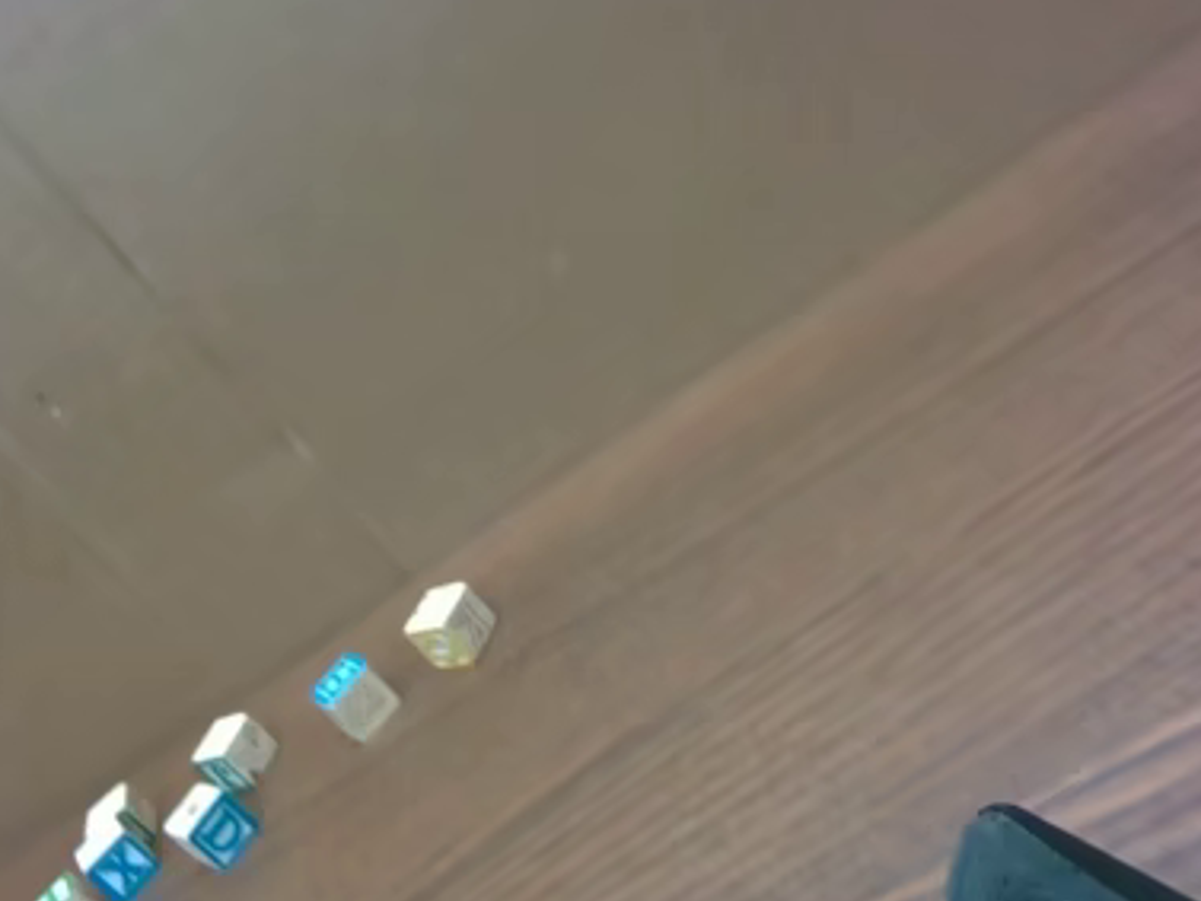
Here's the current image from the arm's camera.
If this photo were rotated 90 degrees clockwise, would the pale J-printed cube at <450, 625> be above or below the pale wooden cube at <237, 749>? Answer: below
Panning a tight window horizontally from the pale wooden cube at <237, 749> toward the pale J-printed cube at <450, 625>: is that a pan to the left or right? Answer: right
